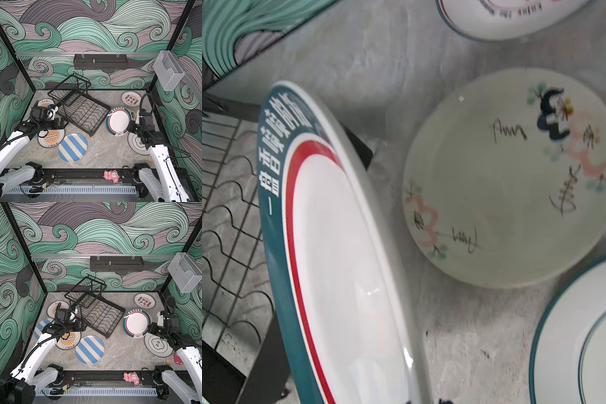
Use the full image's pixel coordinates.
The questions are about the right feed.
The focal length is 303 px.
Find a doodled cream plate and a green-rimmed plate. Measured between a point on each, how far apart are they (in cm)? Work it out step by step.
Doodled cream plate: at (511, 175), depth ≈ 28.8 cm
Green-rimmed plate: at (340, 283), depth ≈ 16.2 cm
Difference across the image ≈ 15.0 cm
Depth difference = 28.8 − 16.2 = 12.6 cm
Total distance = √(difference across the image² + depth difference²) = √(15.0² + 12.6²) = 19.6 cm
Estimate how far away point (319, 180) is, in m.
0.148
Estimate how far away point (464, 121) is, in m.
0.314
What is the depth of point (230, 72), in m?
0.531
